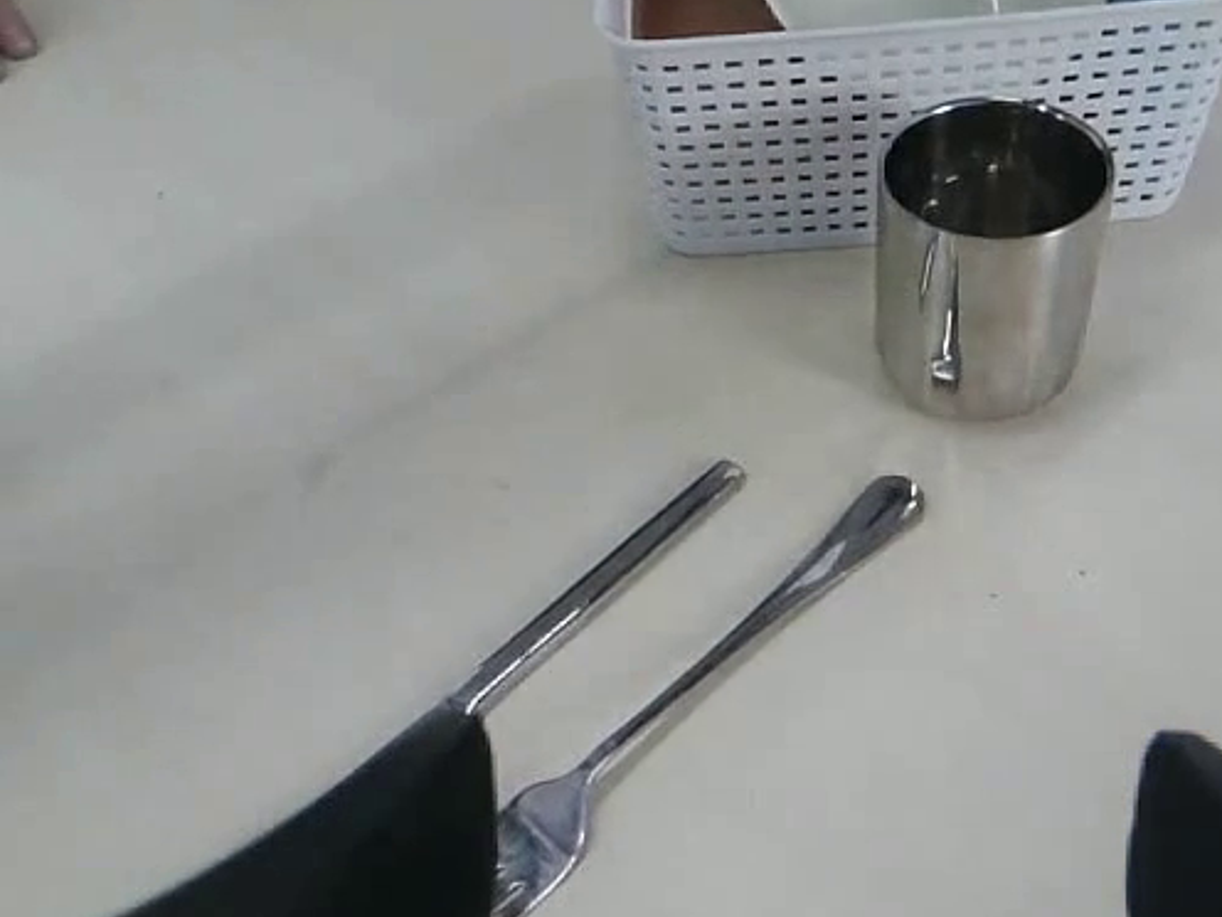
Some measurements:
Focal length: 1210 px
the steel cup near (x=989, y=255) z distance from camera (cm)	33.4
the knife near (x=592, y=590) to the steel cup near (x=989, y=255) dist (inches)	5.9
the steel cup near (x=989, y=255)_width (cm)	6.5
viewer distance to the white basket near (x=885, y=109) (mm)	395
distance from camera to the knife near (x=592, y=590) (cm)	36.2
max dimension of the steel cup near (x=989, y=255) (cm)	9.7
